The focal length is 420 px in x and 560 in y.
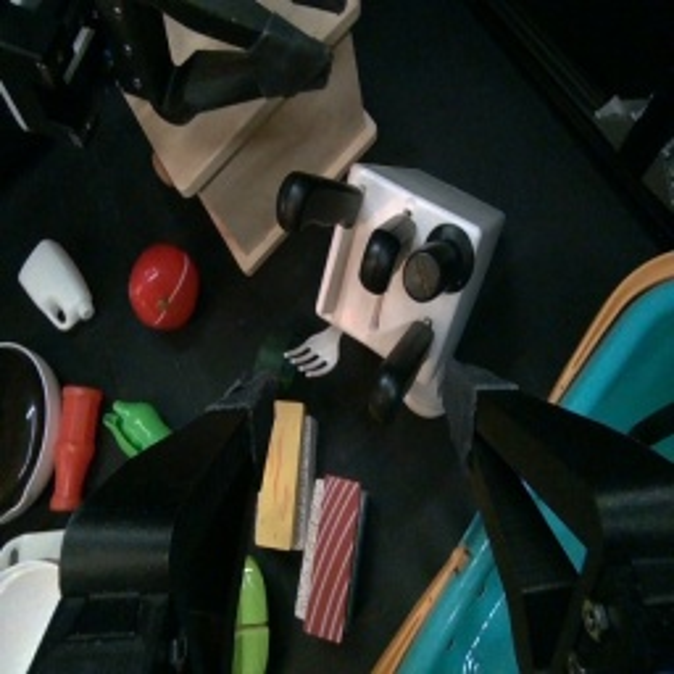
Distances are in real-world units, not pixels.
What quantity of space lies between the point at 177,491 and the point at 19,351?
1.175ft

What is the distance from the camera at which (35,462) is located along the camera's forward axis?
32.2 cm

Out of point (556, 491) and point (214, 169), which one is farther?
point (214, 169)

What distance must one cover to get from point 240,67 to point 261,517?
0.20 metres

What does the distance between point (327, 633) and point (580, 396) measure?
180 mm

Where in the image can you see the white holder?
(396, 264)

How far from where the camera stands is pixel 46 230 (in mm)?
408

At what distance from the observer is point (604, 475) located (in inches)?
3.03

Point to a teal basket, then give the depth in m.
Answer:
(627, 396), 0.236 m

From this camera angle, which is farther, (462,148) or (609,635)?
(462,148)

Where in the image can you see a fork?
[304,356]

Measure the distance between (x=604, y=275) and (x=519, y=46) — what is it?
15.2 centimetres

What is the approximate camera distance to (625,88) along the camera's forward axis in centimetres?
28.0

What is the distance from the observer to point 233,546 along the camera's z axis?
0.359 feet

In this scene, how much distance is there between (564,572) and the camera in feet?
0.34

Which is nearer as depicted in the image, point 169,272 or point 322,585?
point 322,585

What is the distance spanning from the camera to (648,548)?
0.07 meters

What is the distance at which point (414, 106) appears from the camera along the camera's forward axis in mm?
352

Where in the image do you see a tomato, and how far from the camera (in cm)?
(164, 285), 31.8 cm

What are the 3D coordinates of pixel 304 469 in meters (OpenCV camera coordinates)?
(-0.024, 0.070, 0.285)

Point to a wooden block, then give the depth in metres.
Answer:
[264, 146], 0.282 metres

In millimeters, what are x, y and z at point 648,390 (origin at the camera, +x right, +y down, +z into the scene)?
(172, 23, 228)
